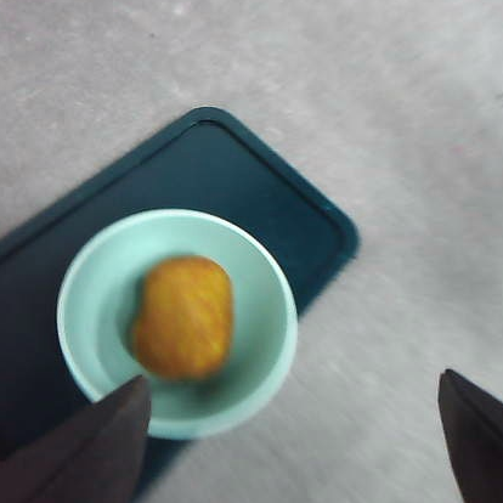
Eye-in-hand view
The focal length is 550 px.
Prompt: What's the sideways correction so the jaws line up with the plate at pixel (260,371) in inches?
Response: left: 0.8

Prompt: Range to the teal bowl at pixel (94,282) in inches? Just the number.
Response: 12.0

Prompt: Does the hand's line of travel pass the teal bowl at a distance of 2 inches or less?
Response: no

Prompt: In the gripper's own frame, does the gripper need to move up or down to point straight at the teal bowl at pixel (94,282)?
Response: down

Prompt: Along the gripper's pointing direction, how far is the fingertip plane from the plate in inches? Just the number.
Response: 6.2

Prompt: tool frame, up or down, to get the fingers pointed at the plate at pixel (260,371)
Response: down

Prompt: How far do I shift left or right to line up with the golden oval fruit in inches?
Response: left: 2.5

